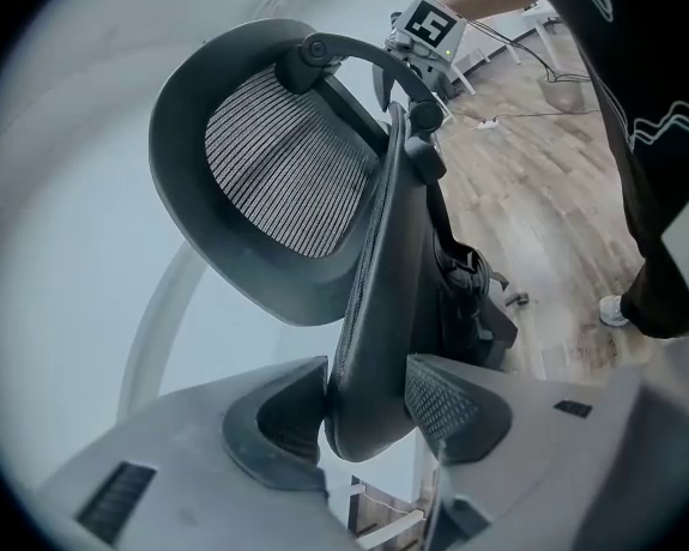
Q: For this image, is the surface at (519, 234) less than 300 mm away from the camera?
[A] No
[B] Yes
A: A
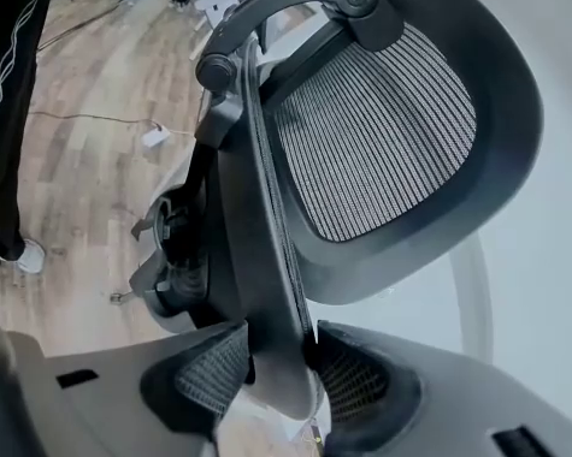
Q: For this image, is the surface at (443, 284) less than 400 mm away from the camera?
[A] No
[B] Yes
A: A
